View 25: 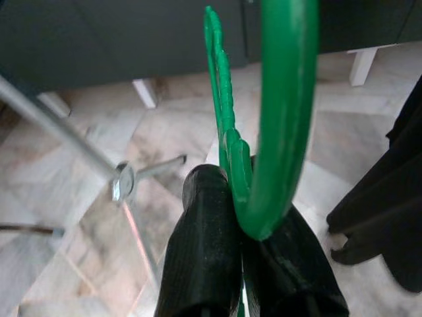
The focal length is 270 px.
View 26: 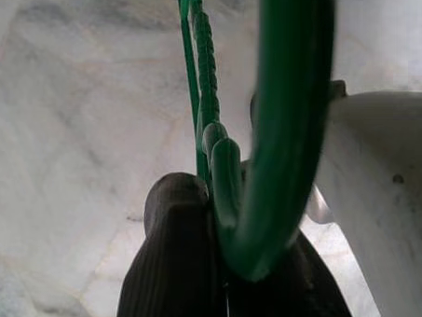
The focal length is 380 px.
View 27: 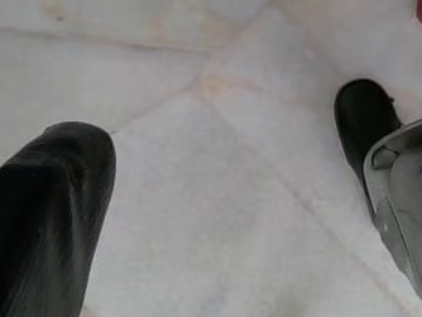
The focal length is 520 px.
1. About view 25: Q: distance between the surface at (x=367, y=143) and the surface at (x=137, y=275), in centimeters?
80.3
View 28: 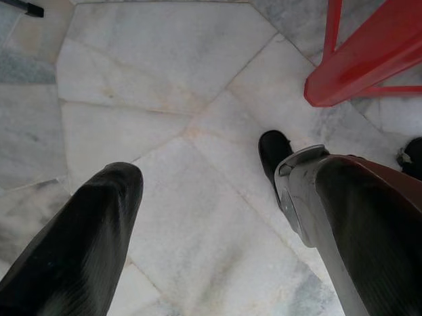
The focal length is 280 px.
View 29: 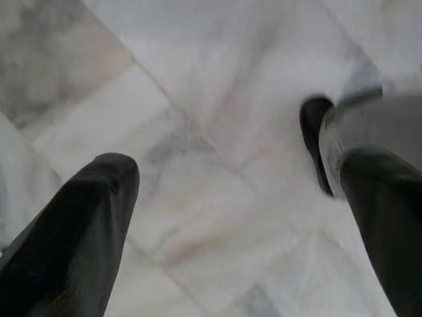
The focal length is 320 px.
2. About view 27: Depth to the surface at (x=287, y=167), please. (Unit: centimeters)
64.5
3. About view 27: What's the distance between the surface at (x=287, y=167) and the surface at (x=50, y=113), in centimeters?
32.4
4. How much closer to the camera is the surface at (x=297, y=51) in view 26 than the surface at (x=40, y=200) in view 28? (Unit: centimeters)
66.0
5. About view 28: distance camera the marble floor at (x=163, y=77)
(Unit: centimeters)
64.9
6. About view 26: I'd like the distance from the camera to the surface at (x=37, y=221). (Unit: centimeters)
67.1
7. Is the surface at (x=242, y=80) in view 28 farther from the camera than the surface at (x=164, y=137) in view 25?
nope
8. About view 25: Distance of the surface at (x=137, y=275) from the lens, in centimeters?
76.7
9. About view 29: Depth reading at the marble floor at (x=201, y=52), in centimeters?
60.9
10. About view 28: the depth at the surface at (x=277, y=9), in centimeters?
60.4
